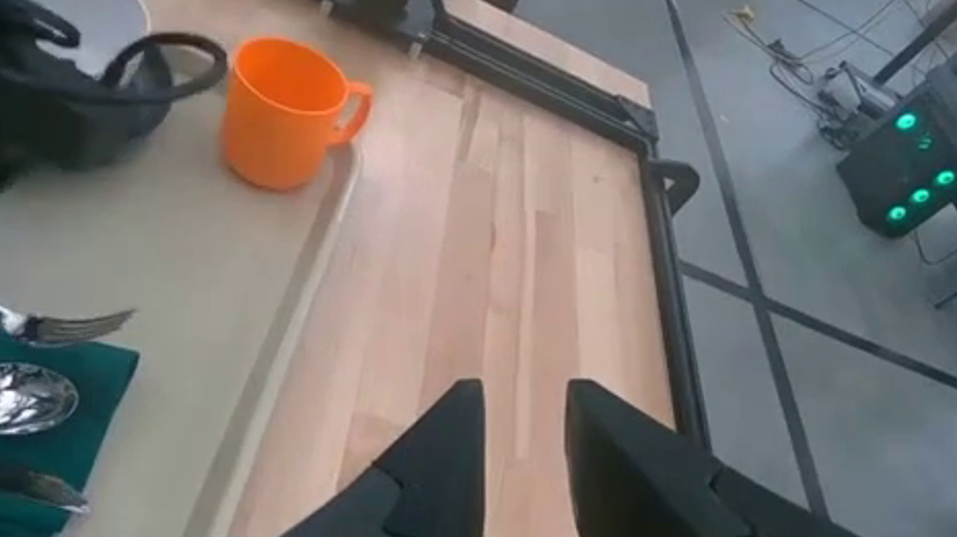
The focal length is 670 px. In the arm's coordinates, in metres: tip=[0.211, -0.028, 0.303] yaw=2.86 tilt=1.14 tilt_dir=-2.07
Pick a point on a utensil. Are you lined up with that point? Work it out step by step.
Utensil: at (15, 398)
Where the gripper would land if it went straight down: below the picture
Gap right in the picture ≈ -0.138 m
Gap up in the picture ≈ 0.144 m
Picture right, in the arm's axes = (cos(yaw), sin(yaw)) = (cos(2.86), sin(2.86)) = (-0.961, 0.278)
Picture up, in the arm's axes = (-sin(yaw), cos(yaw)) = (-0.278, -0.961)
Move = gap right × picture right + gap up × picture up = -0.138 × (-0.961, 0.278) + 0.144 × (-0.278, -0.961) = (0.093, -0.177) m
Target = tip + move = (0.211, -0.028) + (0.093, -0.177) = (0.304, -0.205) m
Distance to move = √(0.093² + (-0.177)²) = 0.200 m
Lined up (within 0.02 m)? 0.200 ≥ 0.02, so no
